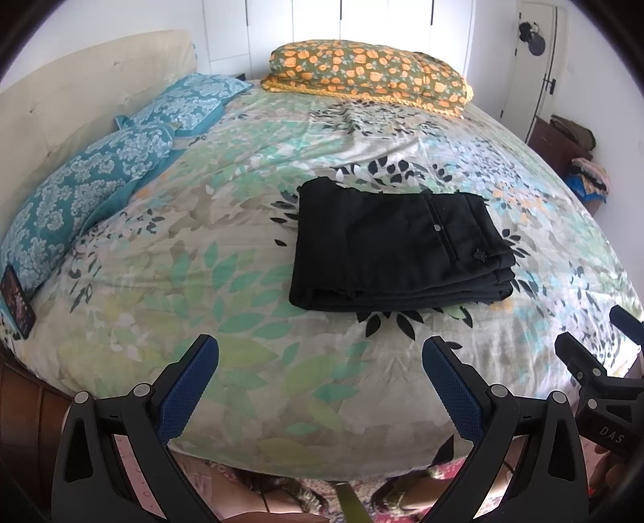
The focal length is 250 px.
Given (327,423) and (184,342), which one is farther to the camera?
(184,342)

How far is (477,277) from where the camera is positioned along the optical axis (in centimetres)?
27.0

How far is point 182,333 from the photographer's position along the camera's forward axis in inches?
10.67

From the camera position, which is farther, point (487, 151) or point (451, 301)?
point (487, 151)

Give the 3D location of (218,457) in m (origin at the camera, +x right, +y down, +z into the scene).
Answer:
(-0.103, 0.197, 0.183)

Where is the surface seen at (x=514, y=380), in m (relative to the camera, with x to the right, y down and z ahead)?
(0.243, 0.142, 0.210)

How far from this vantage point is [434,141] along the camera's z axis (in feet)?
2.089

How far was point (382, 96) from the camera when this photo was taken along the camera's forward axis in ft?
2.918

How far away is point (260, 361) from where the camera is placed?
0.253 m

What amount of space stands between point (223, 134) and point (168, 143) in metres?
0.181

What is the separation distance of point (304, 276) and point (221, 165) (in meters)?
0.427

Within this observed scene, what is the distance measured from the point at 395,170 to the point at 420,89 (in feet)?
2.209

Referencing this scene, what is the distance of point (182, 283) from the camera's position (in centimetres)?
32.2

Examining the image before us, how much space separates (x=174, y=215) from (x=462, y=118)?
46.88 inches

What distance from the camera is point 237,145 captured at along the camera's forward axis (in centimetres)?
60.7

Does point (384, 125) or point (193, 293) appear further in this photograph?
point (384, 125)

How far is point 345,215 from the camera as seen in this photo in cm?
35.2

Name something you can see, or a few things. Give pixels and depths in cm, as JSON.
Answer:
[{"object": "bed", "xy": [226, 241], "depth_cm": 37.7}]
